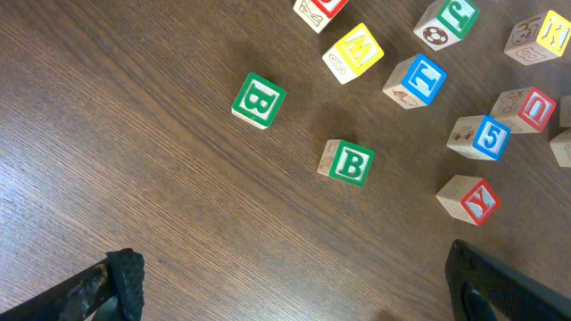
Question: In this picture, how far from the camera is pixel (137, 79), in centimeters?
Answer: 21.9 cm

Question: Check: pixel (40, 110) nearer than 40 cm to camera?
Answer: Yes

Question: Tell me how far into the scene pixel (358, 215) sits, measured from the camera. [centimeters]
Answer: 25.7 cm

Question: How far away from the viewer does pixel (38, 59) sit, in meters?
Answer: 0.207 m

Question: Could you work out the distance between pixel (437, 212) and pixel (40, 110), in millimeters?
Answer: 338 mm

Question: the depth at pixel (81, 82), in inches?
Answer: 8.4 in

